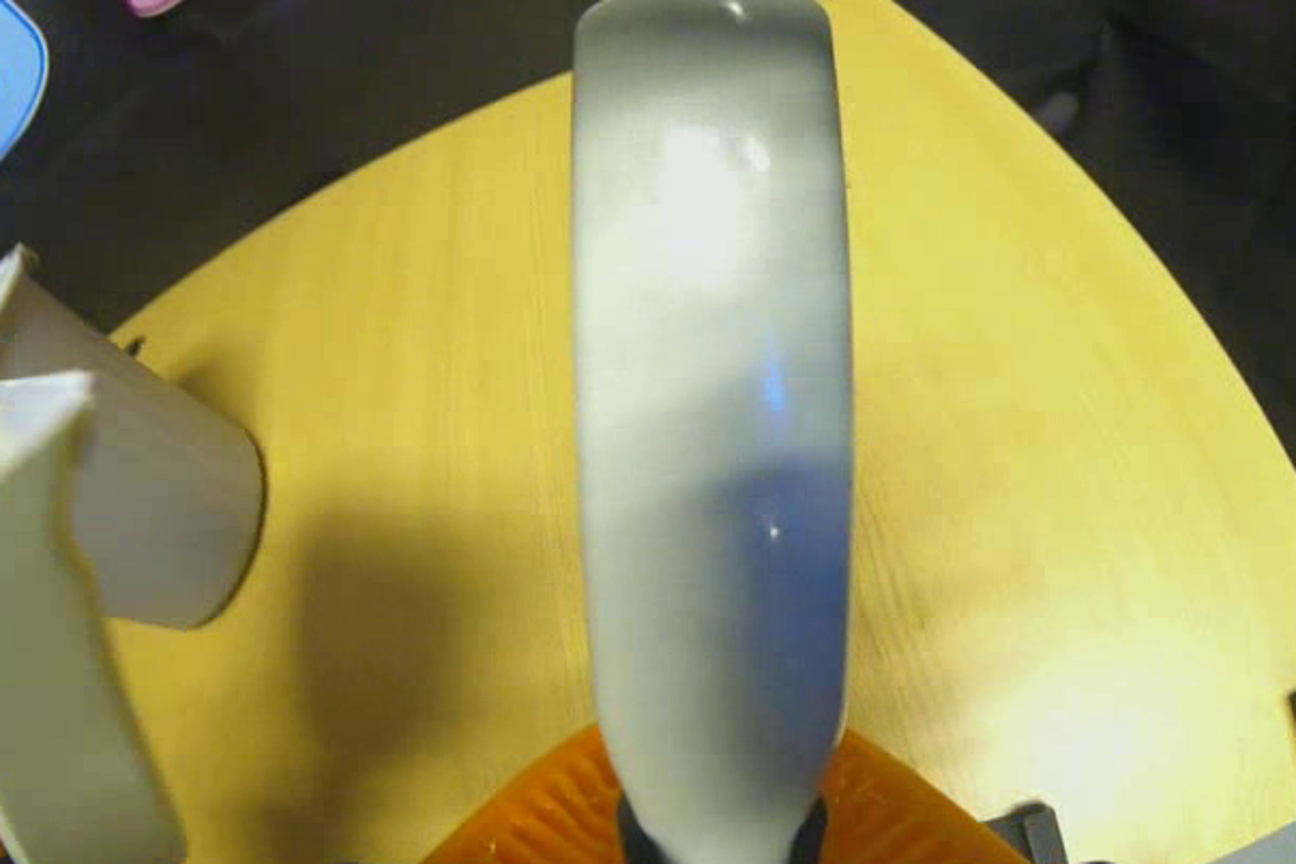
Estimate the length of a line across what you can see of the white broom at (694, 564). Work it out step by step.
Real size ≈ 3.7 cm
Opposite edges: (584, 567), (845, 561)
Apparent size = sqrt((845 - 584)^2 + (567 - 561)^2) = 261 px
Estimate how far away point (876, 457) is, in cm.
31.3
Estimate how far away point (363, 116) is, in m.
0.53
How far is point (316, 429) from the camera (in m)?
0.42
